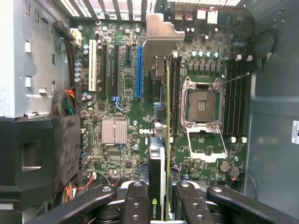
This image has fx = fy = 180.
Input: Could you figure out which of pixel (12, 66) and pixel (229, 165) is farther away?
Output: pixel (229, 165)
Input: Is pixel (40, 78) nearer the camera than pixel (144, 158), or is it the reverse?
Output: pixel (40, 78)
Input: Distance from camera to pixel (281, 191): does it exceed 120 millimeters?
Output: Yes
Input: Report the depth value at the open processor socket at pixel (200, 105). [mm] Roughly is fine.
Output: 337
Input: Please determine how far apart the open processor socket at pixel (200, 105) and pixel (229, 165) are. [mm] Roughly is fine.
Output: 127
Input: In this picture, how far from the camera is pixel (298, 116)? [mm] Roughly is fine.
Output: 238
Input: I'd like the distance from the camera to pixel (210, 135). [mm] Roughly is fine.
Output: 344
